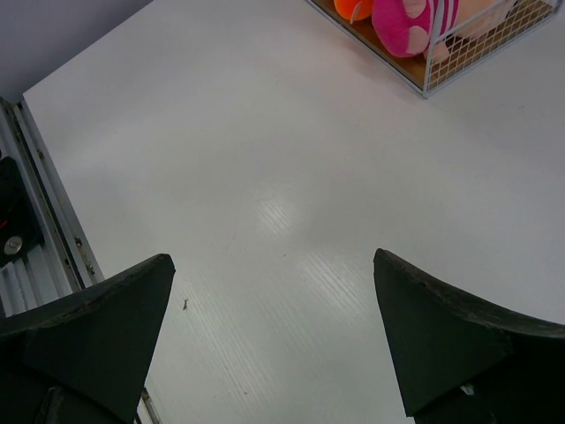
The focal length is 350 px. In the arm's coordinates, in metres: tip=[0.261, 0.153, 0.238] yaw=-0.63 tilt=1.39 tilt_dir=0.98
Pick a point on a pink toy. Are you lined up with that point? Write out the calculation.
Pink toy: at (403, 22)
Going straight down, the gripper lands at: (330, 343)
Gap right in the image ≈ 0.111 m
Gap up in the image ≈ 0.303 m
Image right, in the arm's axes = (cos(yaw), sin(yaw)) = (cos(-0.63), sin(-0.63)) = (0.808, -0.589)
Image up, in the arm's axes = (-sin(yaw), cos(yaw)) = (0.589, 0.808)
Move = gap right × image right + gap up × image up = 0.111 × (0.808, -0.589) + 0.303 × (0.589, 0.808) = (0.268, 0.179) m
Goal = tip + move = (0.261, 0.153) + (0.268, 0.179) = (0.529, 0.332) m
Distance to move = √(0.268² + 0.179²) = 0.322 m
Lined up (within 0.02 m)? 0.322 ≥ 0.02, so no
